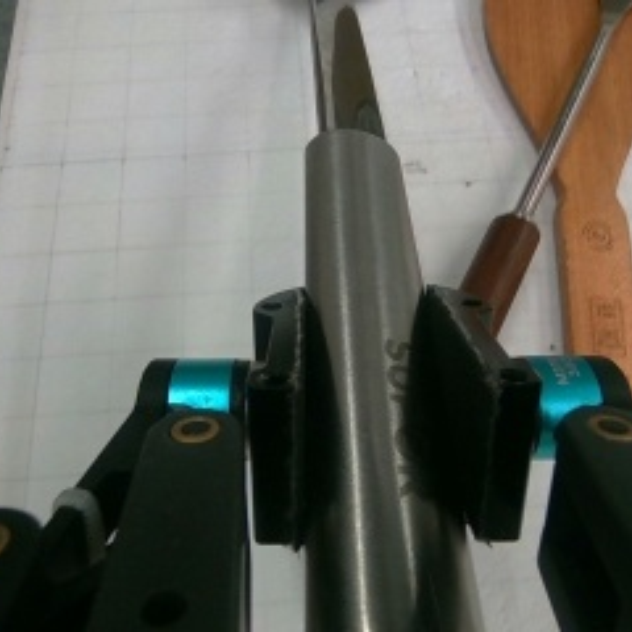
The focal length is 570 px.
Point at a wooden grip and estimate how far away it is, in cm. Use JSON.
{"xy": [504, 256], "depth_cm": 18.4}
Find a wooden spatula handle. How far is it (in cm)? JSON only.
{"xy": [593, 230], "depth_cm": 19.9}
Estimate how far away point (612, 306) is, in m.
0.188
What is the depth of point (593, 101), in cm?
22.4
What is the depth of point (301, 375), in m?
0.084
